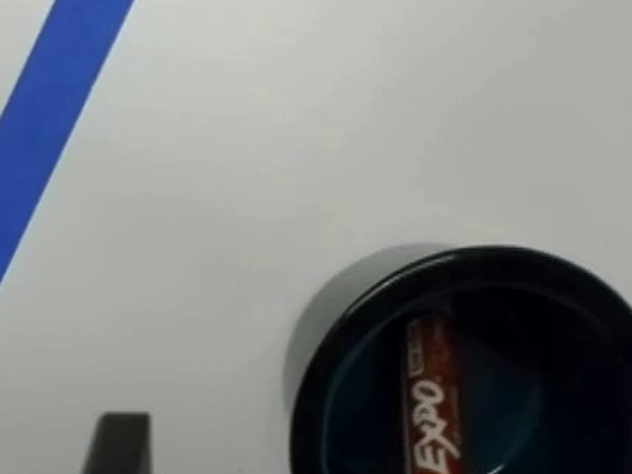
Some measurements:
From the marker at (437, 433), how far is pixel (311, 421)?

4.3 centimeters

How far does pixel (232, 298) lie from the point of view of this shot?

37.1 centimeters

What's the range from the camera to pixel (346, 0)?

36.8 centimeters

